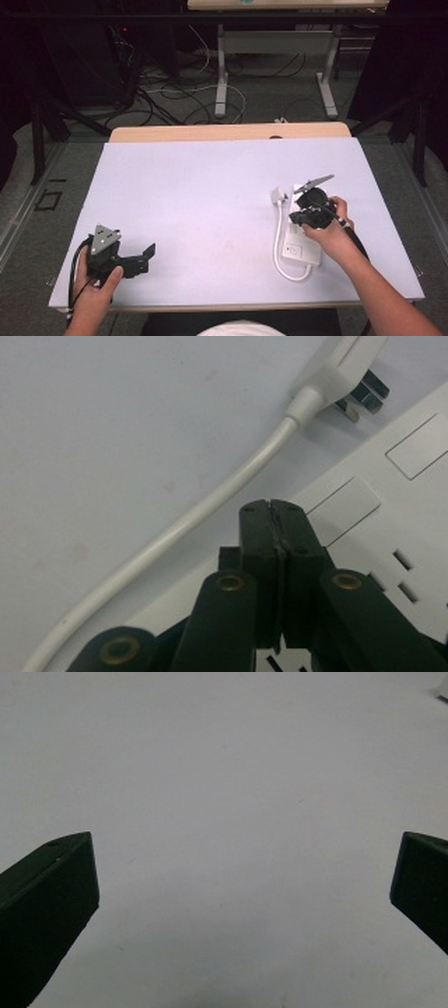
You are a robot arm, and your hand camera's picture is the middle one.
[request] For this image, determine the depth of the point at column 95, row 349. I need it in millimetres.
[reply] around 184 mm
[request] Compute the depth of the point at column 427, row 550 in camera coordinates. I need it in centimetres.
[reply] around 11.7 cm
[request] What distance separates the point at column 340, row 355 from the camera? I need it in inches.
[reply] around 5.1 in
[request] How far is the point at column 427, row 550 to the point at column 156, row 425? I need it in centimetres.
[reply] around 12.8 cm
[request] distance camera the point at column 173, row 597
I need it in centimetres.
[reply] around 11.9 cm
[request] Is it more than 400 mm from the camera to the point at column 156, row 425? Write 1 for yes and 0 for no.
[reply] 0
